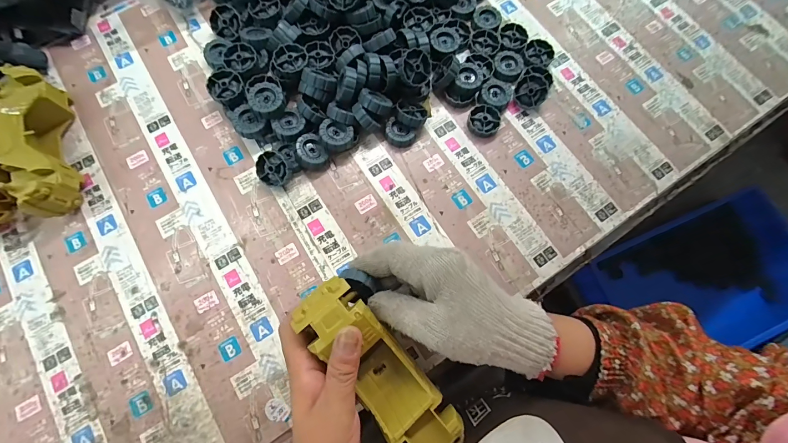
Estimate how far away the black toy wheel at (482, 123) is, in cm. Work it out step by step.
Endpoints: (467, 121), (501, 121)
True size ≈ 4.2 cm
Size in pixels = 501 - 467 = 34 px
Focal length ≈ 340 px
Depth = focal length · true size / size in pixels = 340 · 4.2 / 34 = 42.0 cm
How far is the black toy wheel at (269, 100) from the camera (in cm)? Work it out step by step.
Endpoints: (247, 100), (286, 100)
True size ≈ 4.3 cm
Size in pixels = 286 - 247 = 39 px
Depth = focal length · true size / size in pixels = 340 · 4.3 / 39 = 37.5 cm
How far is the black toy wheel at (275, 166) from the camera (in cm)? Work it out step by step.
Endpoints: (255, 171), (291, 171)
True size ≈ 4.0 cm
Size in pixels = 291 - 255 = 36 px
Depth = focal length · true size / size in pixels = 340 · 4.0 / 36 = 37.8 cm
